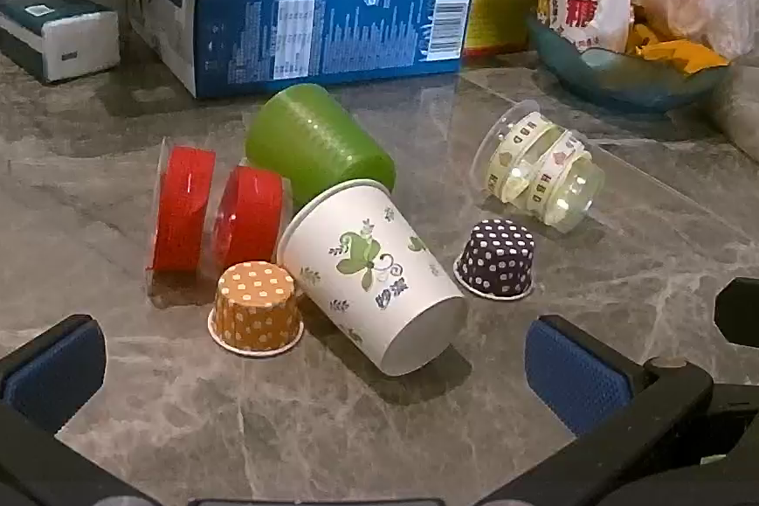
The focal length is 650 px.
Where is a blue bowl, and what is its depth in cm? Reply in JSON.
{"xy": [621, 82], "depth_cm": 59.8}
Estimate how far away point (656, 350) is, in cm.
32.1
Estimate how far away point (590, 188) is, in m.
0.42
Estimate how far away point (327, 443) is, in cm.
26.3
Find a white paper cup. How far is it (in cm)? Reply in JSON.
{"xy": [355, 255], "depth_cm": 29.5}
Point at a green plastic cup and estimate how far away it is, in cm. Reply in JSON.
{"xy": [301, 137], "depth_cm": 40.1}
